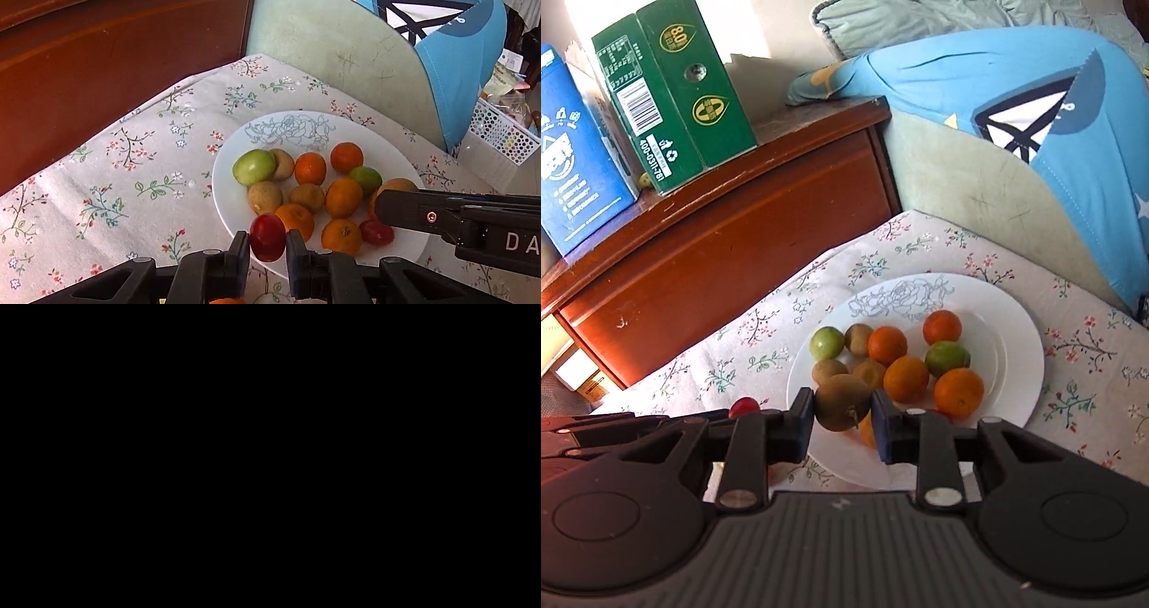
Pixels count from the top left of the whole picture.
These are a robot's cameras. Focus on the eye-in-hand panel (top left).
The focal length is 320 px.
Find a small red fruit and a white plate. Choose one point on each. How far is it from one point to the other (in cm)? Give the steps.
Small red fruit: pixel (267, 237), depth ≈ 14.3 cm
White plate: pixel (228, 191), depth ≈ 25.8 cm
Gap in the image plane ≈ 3.5 cm
Depth gap = 25.8 - 14.3 = 11.5 cm
Total distance = √(gap in the image plane² + depth gap²) = √(3.5² + 11.5²) = 12.0 cm
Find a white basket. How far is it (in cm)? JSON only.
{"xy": [506, 131], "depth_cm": 97.9}
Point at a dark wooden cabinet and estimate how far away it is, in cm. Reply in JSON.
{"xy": [78, 45], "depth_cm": 22.8}
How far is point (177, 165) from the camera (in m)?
0.29
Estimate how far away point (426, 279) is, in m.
0.08
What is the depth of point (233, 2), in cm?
36.6
